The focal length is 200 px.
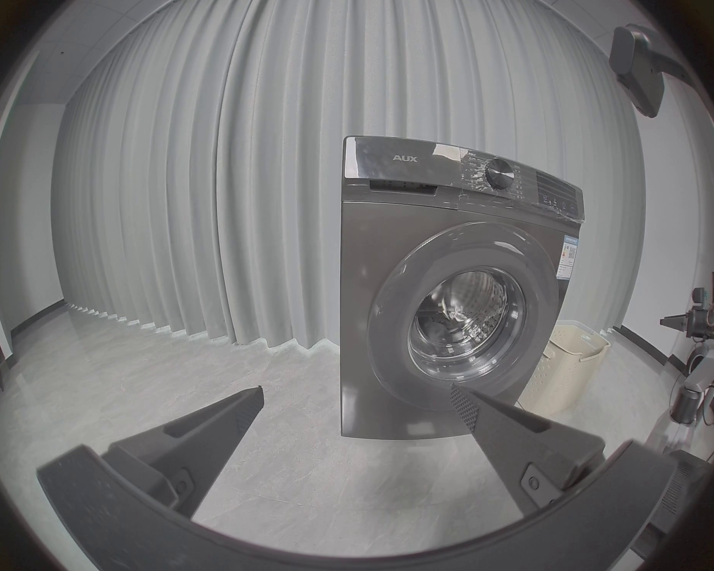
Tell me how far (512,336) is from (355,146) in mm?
563

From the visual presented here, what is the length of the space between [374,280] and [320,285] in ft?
2.079

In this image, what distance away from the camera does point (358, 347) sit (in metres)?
0.439

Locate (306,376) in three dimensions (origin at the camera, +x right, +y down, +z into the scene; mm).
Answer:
(-233, 423, 854)

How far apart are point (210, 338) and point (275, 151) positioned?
1095mm

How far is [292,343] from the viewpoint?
3.569 ft

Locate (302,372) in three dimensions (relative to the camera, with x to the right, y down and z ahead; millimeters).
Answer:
(-260, 413, 880)

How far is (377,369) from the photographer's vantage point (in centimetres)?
42.4

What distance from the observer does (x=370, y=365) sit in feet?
1.488

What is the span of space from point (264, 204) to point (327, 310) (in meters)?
0.598

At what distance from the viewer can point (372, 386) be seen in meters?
0.477

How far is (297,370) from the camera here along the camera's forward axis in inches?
34.97

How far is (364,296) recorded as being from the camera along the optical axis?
0.399 metres

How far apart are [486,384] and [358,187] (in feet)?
1.974

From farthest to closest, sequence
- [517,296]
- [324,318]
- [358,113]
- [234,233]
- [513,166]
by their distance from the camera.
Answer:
[324,318] → [234,233] → [358,113] → [517,296] → [513,166]

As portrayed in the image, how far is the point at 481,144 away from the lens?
0.689 meters

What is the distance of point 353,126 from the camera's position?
2.323 feet

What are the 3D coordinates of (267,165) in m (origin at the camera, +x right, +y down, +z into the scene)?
(-0.402, -0.548, 0.773)

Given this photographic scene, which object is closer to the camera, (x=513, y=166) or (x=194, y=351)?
(x=513, y=166)

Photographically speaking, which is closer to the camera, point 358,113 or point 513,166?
point 513,166

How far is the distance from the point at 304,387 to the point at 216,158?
1.118 meters

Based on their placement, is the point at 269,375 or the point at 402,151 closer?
the point at 402,151

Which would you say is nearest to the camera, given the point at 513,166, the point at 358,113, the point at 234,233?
the point at 513,166
